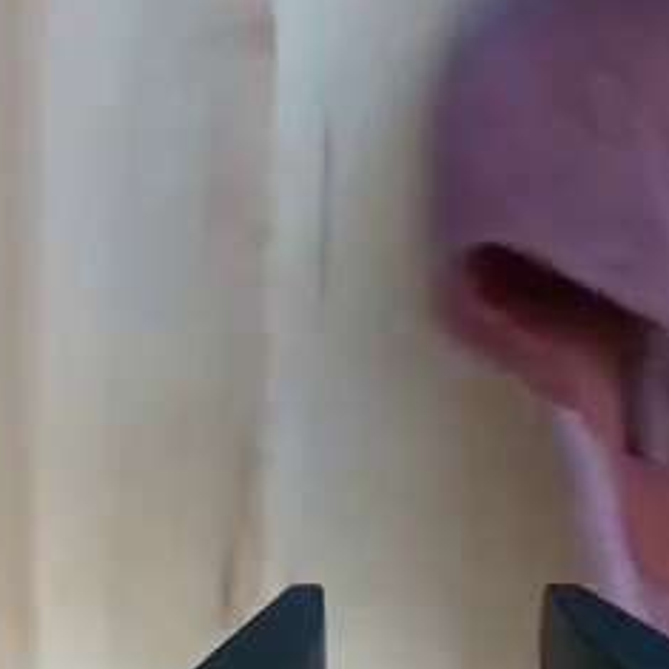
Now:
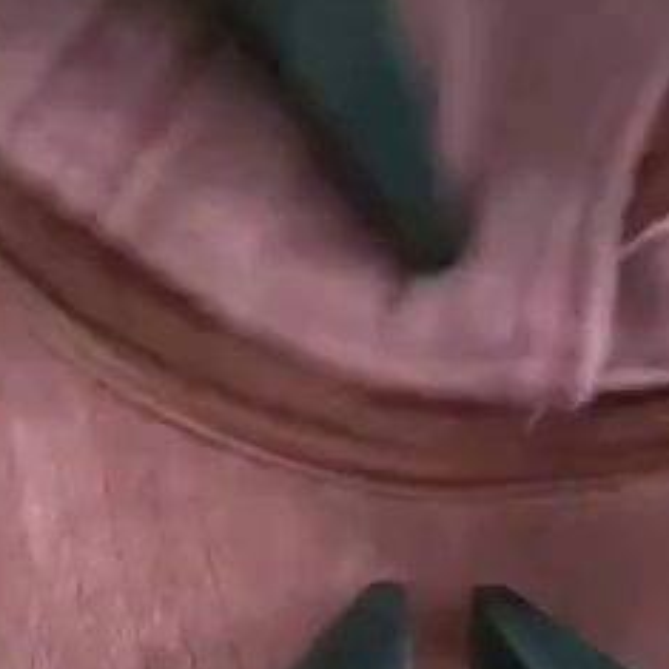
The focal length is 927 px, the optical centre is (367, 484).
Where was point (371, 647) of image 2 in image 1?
on the gripper
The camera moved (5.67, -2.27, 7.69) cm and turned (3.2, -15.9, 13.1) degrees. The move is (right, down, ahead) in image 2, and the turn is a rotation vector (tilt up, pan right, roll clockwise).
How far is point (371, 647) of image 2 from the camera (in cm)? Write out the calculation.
In image 1: it moves with the camera, so can't triangulate
Estimated depth ≈ 8.6 cm
